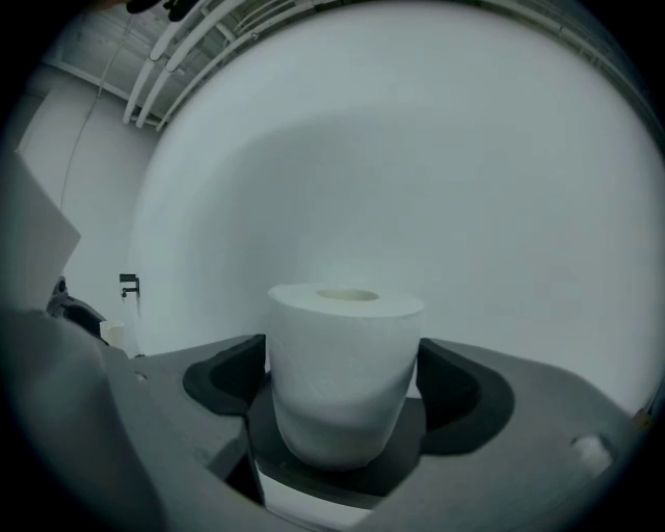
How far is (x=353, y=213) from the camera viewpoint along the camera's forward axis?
0.141 metres

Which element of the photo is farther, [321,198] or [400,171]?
[321,198]

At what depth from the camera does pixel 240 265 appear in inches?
7.30

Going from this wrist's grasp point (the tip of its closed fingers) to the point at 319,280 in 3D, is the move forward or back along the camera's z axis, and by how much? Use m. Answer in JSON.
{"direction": "forward", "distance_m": 0.043}

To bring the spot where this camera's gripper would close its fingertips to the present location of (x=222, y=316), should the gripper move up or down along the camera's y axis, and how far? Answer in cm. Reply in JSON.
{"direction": "down", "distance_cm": 2.6}

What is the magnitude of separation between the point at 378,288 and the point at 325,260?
5.5cm

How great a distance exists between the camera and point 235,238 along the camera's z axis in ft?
0.626

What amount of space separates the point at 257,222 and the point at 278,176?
63 millimetres

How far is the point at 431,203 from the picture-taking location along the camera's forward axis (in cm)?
11.8

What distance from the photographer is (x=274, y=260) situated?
0.550 ft

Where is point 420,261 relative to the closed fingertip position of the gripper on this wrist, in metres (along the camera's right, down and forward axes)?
(0.078, -0.054, 0.014)

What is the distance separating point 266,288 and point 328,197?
0.393 ft

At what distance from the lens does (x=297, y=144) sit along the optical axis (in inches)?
6.51

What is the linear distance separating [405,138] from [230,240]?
0.807 ft

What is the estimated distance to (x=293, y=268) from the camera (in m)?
0.159

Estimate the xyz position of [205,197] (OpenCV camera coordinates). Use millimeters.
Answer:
(-228, -115, 220)

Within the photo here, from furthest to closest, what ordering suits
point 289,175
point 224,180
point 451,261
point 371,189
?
point 224,180
point 289,175
point 371,189
point 451,261

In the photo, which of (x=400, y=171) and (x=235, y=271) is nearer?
(x=400, y=171)

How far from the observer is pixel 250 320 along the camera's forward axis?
17.7 centimetres

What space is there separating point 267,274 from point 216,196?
172 mm

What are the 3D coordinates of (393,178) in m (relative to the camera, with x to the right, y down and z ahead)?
(0.055, -0.078, 0.130)

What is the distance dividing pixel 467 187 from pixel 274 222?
0.650 ft

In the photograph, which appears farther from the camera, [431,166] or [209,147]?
[209,147]

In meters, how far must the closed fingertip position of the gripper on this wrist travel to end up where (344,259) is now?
0.068

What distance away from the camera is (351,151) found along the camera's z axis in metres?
0.144

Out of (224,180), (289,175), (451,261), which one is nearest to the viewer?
(451,261)

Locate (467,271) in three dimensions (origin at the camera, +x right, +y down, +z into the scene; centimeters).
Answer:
(10.9, 0.7, 10.6)
